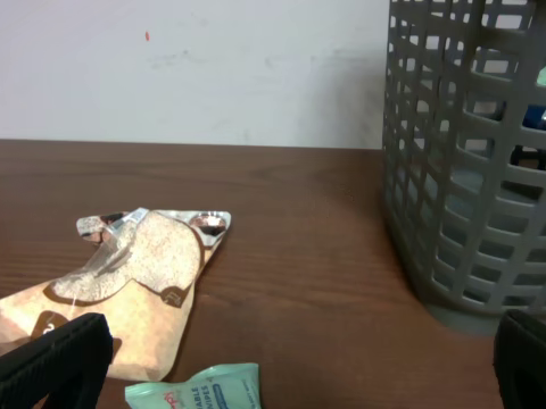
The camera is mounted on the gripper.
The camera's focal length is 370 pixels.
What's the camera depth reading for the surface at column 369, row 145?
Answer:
60.6 cm.
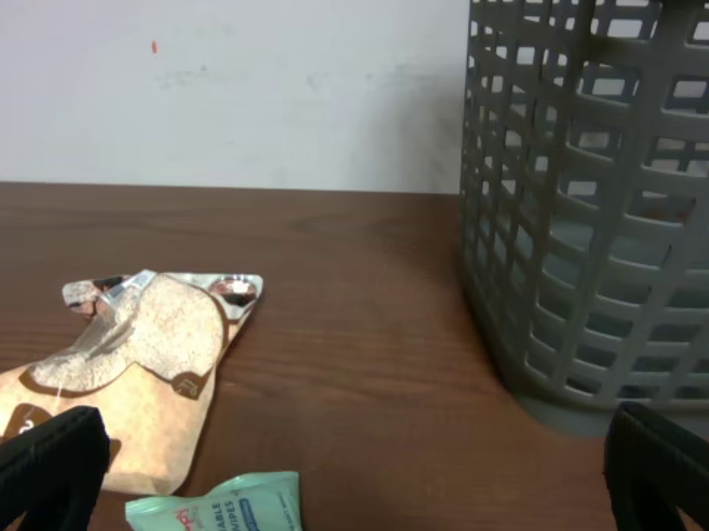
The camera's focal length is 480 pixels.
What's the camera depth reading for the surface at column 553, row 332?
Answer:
26.6 cm.
